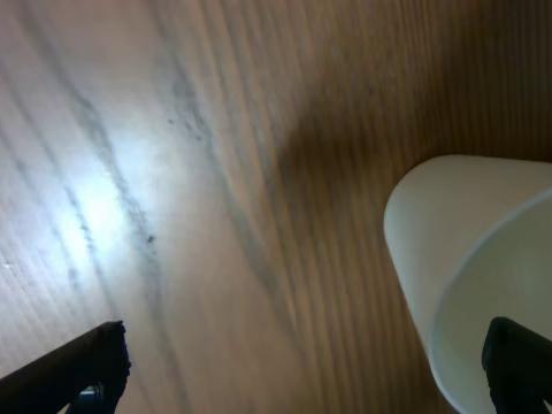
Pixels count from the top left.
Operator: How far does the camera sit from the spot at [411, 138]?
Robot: 16.0 centimetres.
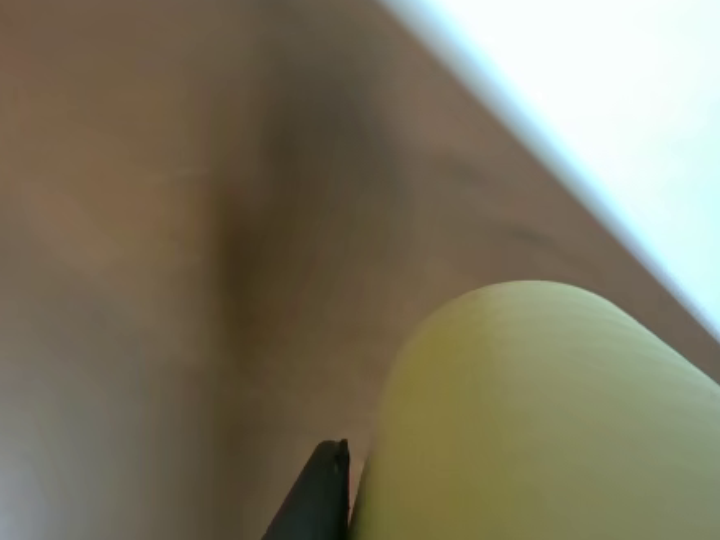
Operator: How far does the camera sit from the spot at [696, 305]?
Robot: 55.4 centimetres.
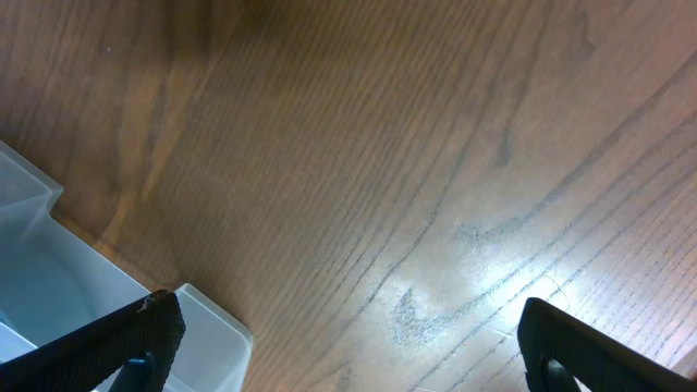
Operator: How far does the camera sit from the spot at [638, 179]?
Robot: 21.1 centimetres.
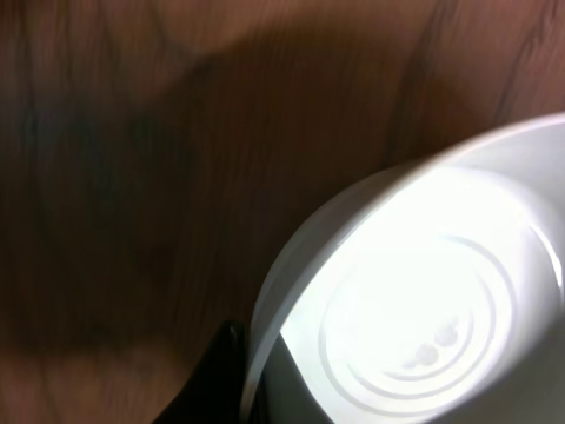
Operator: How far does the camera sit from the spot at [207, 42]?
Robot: 8.8 centimetres.
